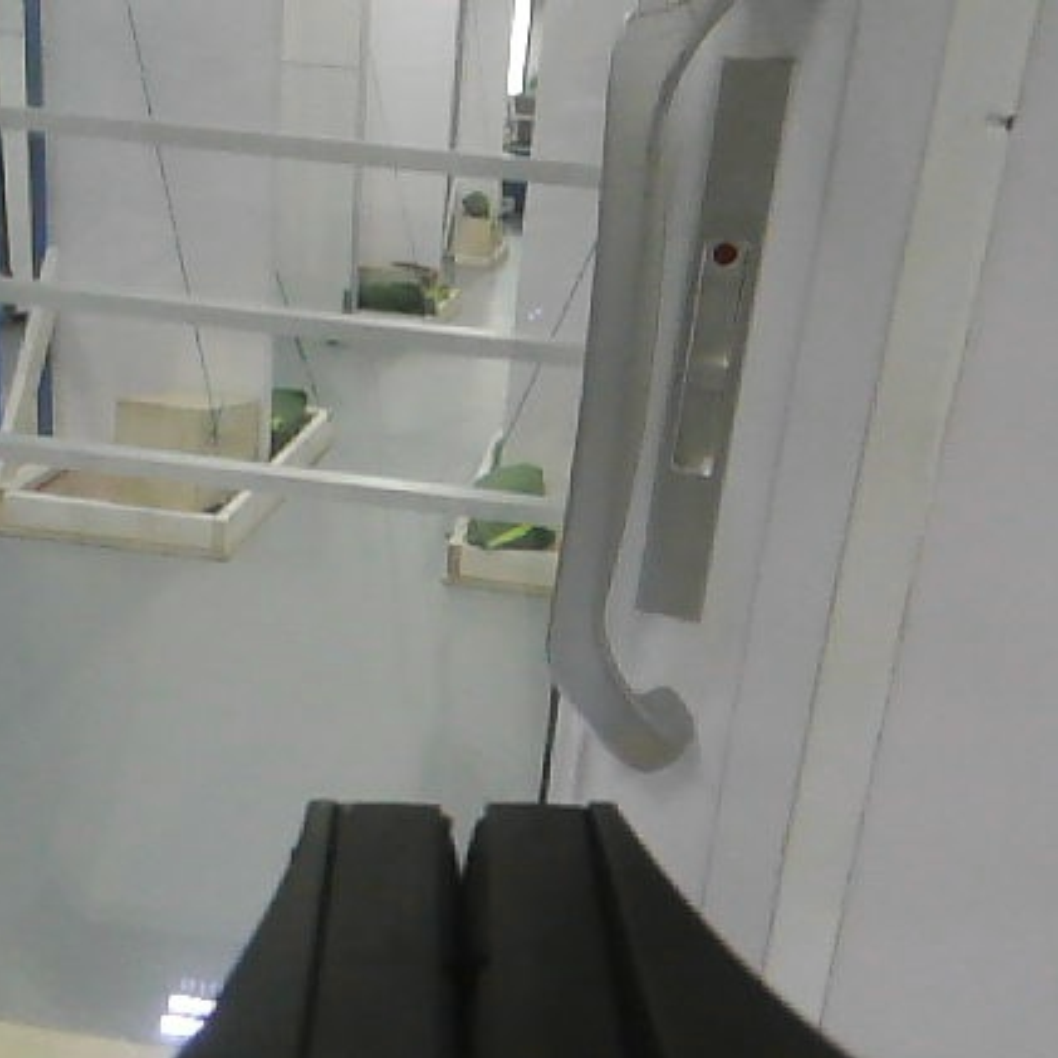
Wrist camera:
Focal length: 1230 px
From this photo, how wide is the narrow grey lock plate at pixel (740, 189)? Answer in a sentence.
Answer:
The width across the narrow grey lock plate at pixel (740, 189) works out to 26mm.
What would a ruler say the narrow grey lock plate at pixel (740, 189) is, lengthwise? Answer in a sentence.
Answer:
The estimated length of the narrow grey lock plate at pixel (740, 189) is 216mm.
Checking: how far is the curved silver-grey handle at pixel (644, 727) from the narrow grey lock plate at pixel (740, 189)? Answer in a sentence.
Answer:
Measured point to point, the curved silver-grey handle at pixel (644, 727) and the narrow grey lock plate at pixel (740, 189) are 214mm apart.
